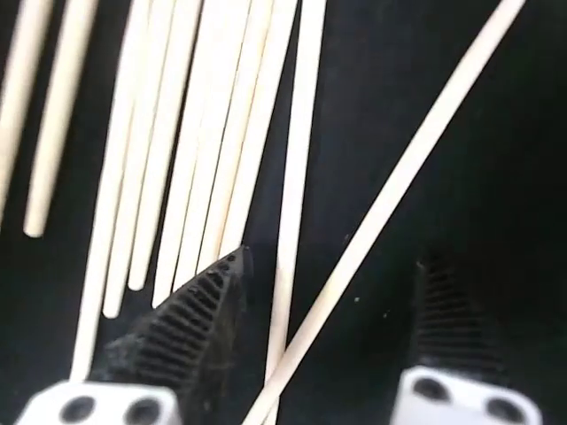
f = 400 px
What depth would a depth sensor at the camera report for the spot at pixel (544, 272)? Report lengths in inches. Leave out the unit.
5.1

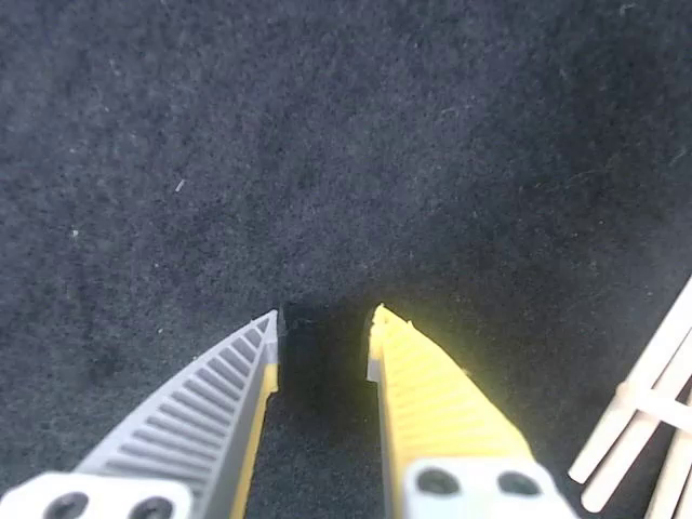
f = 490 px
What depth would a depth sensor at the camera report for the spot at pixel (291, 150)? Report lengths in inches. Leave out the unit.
4.4

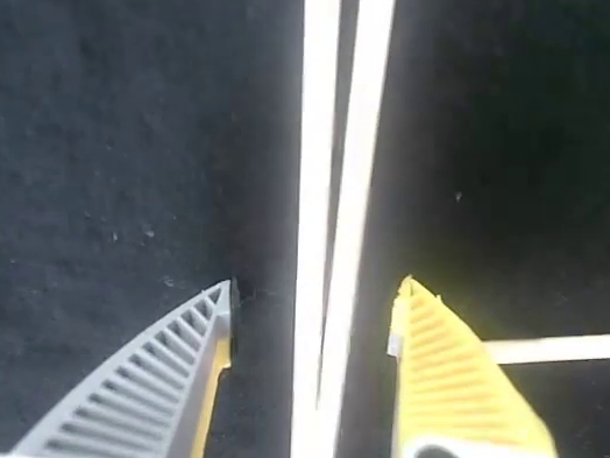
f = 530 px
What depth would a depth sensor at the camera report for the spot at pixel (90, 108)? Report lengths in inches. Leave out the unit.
4.4

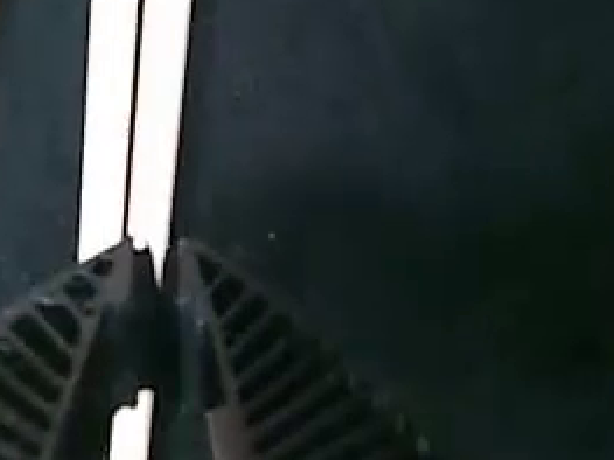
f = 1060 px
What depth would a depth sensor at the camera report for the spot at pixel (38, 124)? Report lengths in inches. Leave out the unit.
5.5

